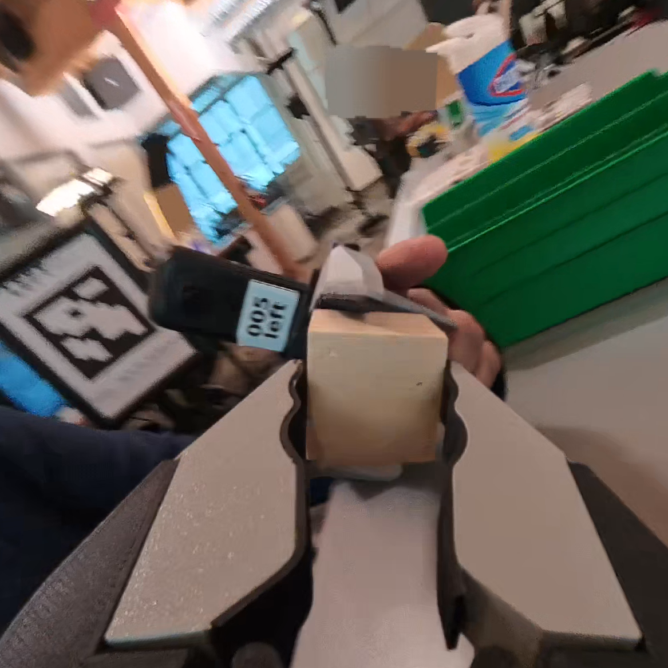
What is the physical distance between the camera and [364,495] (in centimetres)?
32.9

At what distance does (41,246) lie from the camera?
0.847 metres

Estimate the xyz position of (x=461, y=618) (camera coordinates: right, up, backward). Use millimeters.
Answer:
(23, -52, -74)

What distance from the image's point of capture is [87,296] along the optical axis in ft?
2.851

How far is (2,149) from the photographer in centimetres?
470.1

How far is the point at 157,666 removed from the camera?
5.4 cm

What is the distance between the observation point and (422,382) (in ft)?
0.413

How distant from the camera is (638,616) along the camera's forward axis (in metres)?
0.055

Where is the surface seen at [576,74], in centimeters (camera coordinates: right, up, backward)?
(68.5, 69.2, -135.6)

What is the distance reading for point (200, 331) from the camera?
0.276 metres

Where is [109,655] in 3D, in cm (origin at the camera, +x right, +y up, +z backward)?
(-2.9, -4.2, -5.6)

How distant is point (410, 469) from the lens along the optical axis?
32.4 cm
